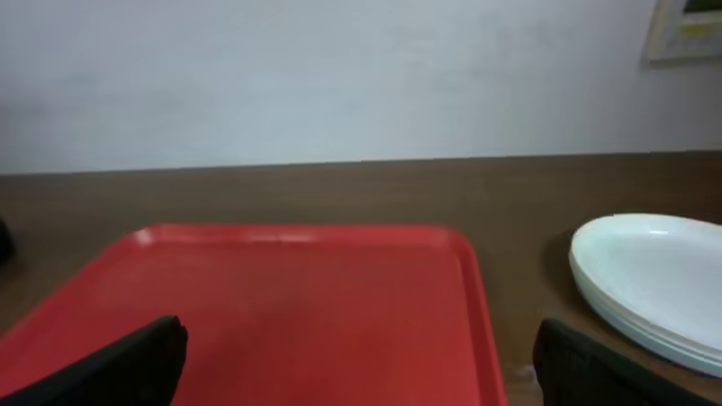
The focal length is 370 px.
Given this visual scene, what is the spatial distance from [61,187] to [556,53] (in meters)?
0.832

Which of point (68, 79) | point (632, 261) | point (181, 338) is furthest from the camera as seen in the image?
point (68, 79)

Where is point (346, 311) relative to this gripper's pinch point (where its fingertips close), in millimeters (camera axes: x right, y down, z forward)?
(-9, 64, 232)

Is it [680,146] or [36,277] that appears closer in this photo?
[36,277]

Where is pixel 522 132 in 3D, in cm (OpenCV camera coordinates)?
(25.7, -10.7, 56.7)

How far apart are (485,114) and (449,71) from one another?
0.088 m

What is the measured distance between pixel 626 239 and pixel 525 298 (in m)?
0.139

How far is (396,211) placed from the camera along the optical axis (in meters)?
0.474

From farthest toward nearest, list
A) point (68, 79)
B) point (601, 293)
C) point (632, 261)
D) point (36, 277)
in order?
point (68, 79)
point (36, 277)
point (632, 261)
point (601, 293)

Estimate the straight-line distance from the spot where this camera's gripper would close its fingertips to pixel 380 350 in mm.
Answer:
212

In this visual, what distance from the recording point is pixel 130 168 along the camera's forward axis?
688mm

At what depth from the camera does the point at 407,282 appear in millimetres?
354

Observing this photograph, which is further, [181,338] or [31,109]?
[31,109]

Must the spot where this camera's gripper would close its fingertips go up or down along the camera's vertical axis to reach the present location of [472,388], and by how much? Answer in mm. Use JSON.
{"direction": "down", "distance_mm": 96}

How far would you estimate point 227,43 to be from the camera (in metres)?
0.550

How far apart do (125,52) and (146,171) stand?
0.677ft

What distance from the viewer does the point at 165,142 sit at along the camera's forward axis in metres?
0.650

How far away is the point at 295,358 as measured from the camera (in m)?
0.290

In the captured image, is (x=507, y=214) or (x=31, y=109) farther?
(x=31, y=109)

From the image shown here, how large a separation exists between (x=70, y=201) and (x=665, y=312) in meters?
0.779

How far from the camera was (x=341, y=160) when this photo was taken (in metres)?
0.627

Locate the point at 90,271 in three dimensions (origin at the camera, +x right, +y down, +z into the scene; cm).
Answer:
(-28.9, 7.6, 39.3)

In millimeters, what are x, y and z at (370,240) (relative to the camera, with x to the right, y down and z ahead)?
(15, 44, 415)

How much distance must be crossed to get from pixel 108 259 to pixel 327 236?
0.251 meters

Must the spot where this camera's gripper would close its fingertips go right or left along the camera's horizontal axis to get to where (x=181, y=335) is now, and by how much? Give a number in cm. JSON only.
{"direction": "left", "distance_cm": 4.6}

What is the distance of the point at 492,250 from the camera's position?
1.272ft

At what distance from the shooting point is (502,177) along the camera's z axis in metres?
0.529
